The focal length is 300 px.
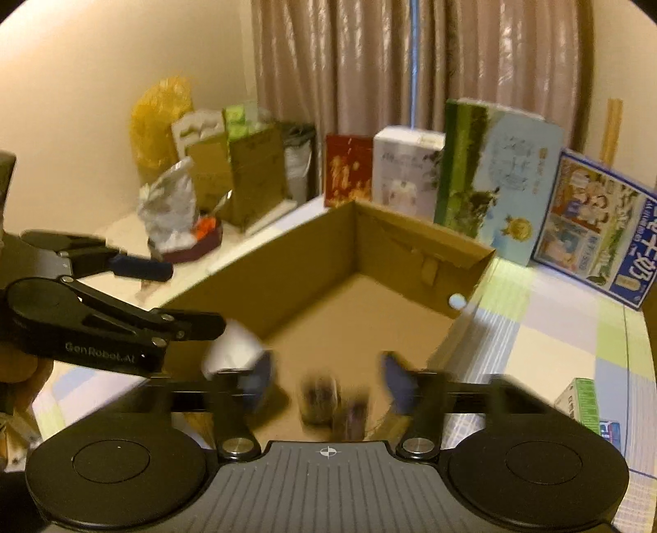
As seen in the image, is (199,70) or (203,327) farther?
(199,70)

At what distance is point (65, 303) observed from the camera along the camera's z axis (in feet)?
0.333

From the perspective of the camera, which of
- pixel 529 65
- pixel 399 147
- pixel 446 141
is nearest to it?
pixel 446 141

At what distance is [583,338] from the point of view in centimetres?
35.1

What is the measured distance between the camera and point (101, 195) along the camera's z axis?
1.248 meters

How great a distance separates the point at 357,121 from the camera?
1.442 meters

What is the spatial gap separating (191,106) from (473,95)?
1348 mm

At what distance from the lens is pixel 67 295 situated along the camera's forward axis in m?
0.107

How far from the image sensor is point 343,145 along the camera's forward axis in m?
0.578

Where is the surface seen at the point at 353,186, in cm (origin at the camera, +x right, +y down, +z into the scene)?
(5.6, -20.5, 62.6)

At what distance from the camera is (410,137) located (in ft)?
1.687

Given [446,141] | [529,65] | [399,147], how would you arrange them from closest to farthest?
[446,141] < [399,147] < [529,65]

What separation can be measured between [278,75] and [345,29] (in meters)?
0.561

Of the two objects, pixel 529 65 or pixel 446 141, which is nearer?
pixel 446 141

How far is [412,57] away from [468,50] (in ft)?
0.880

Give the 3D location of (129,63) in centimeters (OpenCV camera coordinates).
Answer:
(-100.2, -112.0, 100.9)

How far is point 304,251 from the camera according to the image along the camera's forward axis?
15.33 inches

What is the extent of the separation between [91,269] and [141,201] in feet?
3.329

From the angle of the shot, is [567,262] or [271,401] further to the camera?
[567,262]

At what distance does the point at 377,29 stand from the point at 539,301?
1412mm

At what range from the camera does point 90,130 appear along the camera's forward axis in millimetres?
1035

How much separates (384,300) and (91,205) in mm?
1582

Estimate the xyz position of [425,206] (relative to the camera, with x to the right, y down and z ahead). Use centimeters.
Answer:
(18.6, -14.8, 55.1)
